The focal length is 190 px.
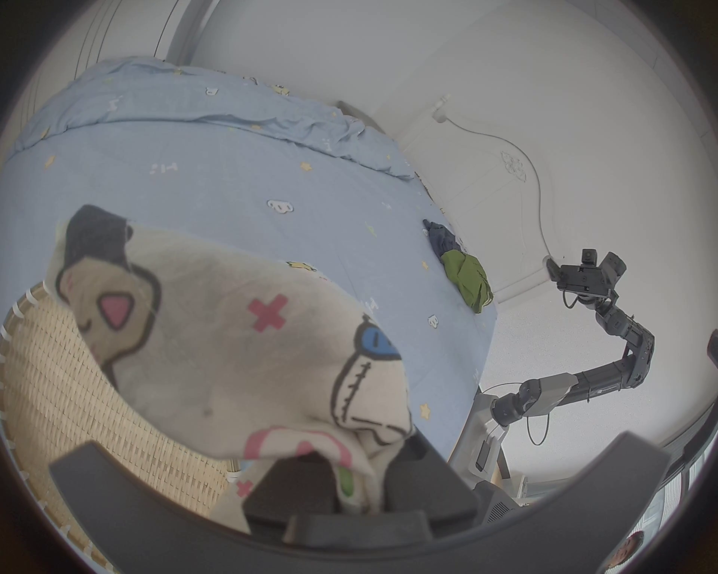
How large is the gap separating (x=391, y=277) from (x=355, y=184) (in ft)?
1.087

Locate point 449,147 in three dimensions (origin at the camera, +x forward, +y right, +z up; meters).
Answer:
(1.062, 0.614, 0.944)

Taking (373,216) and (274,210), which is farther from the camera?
(373,216)

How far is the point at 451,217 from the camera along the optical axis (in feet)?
3.864

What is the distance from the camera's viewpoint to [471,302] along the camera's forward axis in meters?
0.720

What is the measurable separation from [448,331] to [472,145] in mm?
1223

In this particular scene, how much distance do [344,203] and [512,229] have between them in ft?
3.515

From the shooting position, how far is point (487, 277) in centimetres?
110.0

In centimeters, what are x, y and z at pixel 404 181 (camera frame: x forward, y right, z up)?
(96.2, 25.2, 57.8)

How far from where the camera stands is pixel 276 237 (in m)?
0.303

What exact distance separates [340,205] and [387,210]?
0.724 ft

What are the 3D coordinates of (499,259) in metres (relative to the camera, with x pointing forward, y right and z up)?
(1.032, 0.874, 0.168)

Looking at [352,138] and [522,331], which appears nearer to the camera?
[352,138]

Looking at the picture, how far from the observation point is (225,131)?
324 mm

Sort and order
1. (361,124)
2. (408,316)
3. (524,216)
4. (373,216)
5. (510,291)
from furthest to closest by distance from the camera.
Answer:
(510,291), (524,216), (361,124), (373,216), (408,316)

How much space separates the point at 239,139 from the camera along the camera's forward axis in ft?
1.118

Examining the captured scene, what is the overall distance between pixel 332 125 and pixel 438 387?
0.877 m

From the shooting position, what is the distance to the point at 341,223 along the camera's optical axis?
1.420 feet

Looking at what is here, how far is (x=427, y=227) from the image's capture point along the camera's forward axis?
806mm

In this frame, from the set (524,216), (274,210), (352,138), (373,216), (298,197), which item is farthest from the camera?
(524,216)

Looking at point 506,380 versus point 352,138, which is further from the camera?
point 506,380

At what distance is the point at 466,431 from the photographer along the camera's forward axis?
38.0 centimetres

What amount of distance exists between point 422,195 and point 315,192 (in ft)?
2.734
